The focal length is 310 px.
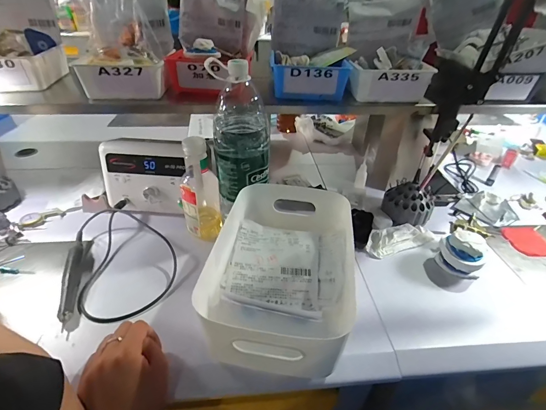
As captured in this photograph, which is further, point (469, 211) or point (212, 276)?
point (469, 211)

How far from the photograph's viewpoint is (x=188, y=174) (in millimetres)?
553

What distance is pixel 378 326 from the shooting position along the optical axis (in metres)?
0.481

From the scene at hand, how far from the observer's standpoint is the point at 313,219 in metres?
0.599

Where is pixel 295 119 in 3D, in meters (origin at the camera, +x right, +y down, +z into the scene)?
(0.075, -0.280, 1.015)

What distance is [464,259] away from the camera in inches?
21.36

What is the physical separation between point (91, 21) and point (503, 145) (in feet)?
3.864

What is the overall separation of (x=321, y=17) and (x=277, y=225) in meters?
0.454

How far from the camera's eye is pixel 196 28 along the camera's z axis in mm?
673

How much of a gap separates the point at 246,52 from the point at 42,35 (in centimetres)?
42.7

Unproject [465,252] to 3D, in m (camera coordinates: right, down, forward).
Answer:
(0.336, 0.083, 0.538)

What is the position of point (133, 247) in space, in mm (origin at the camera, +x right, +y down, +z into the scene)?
(-265, 80, 589)

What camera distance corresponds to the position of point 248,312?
47.8cm

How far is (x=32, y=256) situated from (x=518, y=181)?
1.181 meters

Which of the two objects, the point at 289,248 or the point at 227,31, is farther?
the point at 227,31

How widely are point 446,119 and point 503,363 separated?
1.413ft

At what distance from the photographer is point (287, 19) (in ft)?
2.182

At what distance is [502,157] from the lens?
908 millimetres

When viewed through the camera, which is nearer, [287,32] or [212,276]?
[212,276]

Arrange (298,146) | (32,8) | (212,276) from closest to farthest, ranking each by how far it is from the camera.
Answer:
1. (212,276)
2. (32,8)
3. (298,146)

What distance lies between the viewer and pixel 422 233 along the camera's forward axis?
641 millimetres

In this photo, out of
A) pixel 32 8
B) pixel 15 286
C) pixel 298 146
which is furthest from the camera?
pixel 298 146

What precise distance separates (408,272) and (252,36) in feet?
1.907
